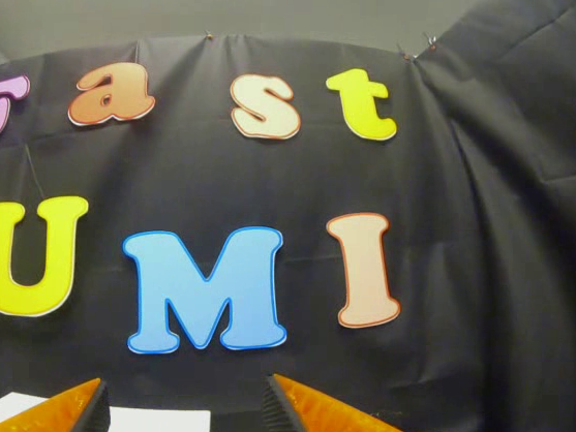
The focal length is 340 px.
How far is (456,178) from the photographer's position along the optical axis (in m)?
0.859

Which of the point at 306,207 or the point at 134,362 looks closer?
the point at 134,362

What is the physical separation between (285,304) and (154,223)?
1.206 feet

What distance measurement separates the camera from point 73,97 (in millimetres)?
717

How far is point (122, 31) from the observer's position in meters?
1.748

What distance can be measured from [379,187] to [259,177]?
32.5 cm

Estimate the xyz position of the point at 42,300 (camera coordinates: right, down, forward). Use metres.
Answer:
(-0.540, 0.215, 0.568)

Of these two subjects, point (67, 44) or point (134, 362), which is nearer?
point (134, 362)

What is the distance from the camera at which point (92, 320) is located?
0.602 meters

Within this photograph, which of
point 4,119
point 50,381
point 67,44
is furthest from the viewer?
point 67,44

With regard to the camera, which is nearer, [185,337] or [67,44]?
[185,337]

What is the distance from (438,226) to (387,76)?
55.4 centimetres

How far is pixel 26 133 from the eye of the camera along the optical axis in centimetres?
66.0

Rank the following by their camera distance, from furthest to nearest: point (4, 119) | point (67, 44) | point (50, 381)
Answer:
point (67, 44)
point (4, 119)
point (50, 381)

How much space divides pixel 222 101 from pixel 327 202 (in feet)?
1.318

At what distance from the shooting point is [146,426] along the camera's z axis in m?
0.394

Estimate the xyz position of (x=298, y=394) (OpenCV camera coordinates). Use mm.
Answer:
(10, 87, 127)

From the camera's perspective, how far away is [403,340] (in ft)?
2.490

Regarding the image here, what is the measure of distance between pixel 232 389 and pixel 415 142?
2.927ft

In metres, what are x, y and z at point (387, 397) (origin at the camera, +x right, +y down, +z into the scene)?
(0.299, 0.500, 0.710)

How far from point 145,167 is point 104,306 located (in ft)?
1.265

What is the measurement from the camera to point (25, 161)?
642 millimetres

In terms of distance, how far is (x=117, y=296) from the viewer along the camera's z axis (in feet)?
2.079
